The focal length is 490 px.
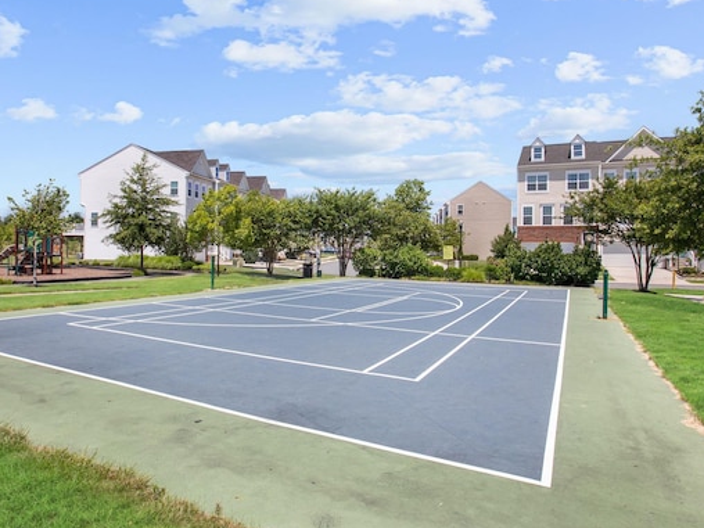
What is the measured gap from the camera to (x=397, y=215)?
54815 mm

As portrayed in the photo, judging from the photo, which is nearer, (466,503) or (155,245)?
(466,503)

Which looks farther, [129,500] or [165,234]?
[165,234]

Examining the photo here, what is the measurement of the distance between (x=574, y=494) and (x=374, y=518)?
205cm

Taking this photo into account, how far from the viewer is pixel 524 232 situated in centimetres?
5150

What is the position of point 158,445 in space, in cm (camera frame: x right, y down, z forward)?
(-225, 210, 568)

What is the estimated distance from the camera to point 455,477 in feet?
17.1

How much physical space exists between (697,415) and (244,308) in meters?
14.6

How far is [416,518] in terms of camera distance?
434 cm

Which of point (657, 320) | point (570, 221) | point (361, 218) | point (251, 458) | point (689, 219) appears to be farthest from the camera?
point (570, 221)

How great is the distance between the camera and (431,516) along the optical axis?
4.39m

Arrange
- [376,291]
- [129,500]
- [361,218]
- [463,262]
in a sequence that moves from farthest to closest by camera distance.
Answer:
1. [463,262]
2. [361,218]
3. [376,291]
4. [129,500]

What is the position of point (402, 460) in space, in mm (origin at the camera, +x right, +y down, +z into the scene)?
(545, 2164, 5571)

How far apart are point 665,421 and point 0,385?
10.1 metres

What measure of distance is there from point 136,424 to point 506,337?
10243mm

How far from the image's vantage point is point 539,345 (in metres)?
12.8

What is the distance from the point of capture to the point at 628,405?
7963 millimetres

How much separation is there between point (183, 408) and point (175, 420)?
0.53 m

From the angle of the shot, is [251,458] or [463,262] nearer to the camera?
[251,458]

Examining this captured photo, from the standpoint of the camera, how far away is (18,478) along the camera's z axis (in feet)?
14.7

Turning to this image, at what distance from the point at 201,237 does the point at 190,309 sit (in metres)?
18.5

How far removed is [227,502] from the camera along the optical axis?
446 centimetres

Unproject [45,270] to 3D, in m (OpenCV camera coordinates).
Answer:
(-21.50, 0.49, 33.25)
